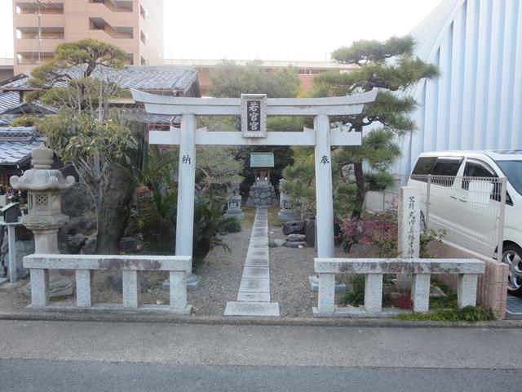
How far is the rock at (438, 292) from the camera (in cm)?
584.0
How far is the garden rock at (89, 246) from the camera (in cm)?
792.2
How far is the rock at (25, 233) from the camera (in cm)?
677.7
